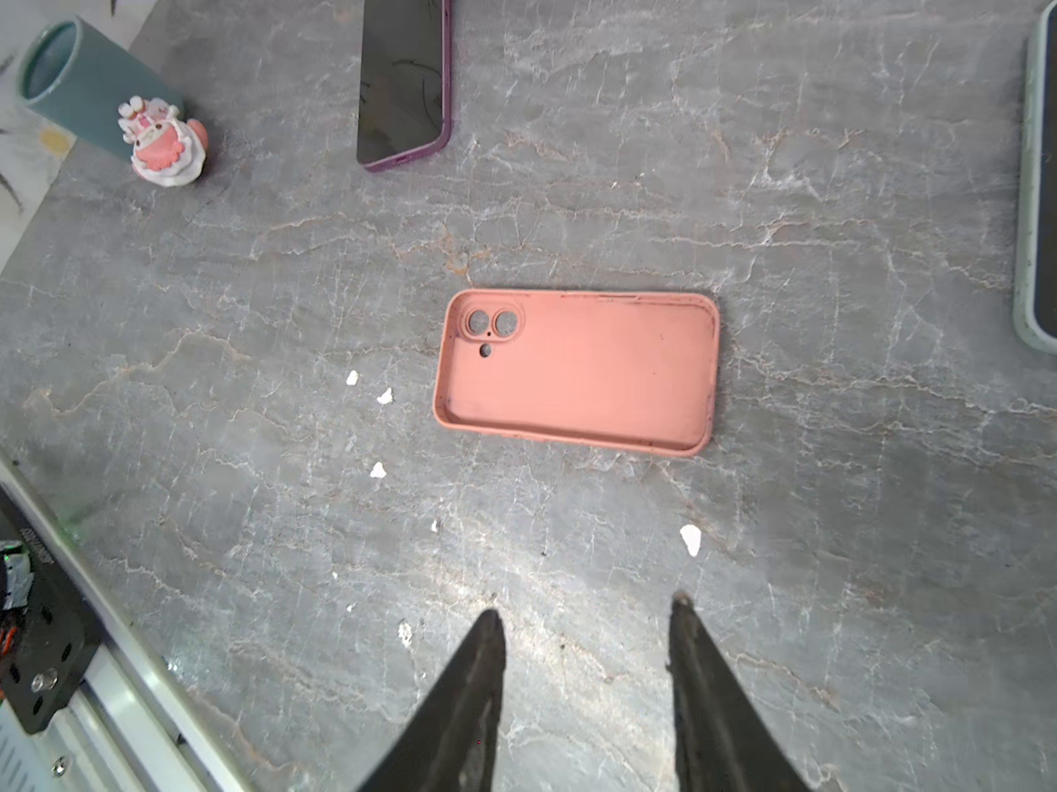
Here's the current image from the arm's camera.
Prompt: If the photo were rotated a quarter turn clockwise, would the teal cup end up nearer the bottom or top?
Response: Top

Prompt: If you ran np.fliplr on the photo, which side would the pink figurine appear on, left or right?
Response: Right

